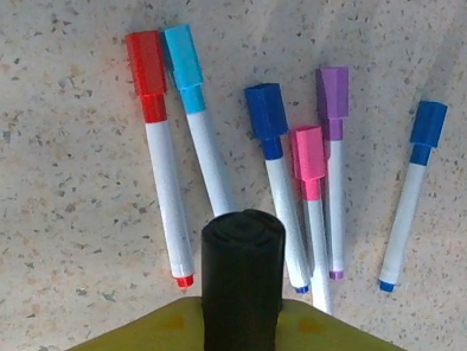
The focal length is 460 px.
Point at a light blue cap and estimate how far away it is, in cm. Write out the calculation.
Location: (183, 63)
Endpoints: (173, 28), (196, 111)
Span in the image = √((196 − 173)² + (111 − 28)²) = 86 px
Physical span ≈ 3.4 cm
Distance = focal length × physical span ÷ span in the image = 460 × 3.4 ÷ 86 = 18.2 cm
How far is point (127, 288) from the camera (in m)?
0.20
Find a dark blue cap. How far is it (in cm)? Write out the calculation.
Location: (262, 96)
Endpoints: (261, 85), (276, 158)
Span in the image = √((276 − 261)² + (158 − 85)²) = 75 px
Physical span ≈ 3.4 cm
Distance = focal length × physical span ÷ span in the image = 460 × 3.4 ÷ 75 = 20.9 cm
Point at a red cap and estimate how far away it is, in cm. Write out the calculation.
Location: (144, 45)
Endpoints: (142, 32), (156, 121)
Span in the image = √((156 − 142)² + (121 − 32)²) = 90 px
Physical span ≈ 3.4 cm
Distance = focal length × physical span ÷ span in the image = 460 × 3.4 ÷ 90 = 17.4 cm
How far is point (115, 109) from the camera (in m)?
0.18
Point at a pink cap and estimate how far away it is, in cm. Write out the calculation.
Location: (307, 141)
Endpoints: (305, 127), (313, 199)
Span in the image = √((313 − 305)² + (199 − 127)²) = 72 px
Physical span ≈ 3.5 cm
Distance = focal length × physical span ÷ span in the image = 460 × 3.5 ÷ 72 = 22.4 cm
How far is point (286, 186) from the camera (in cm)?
21.4
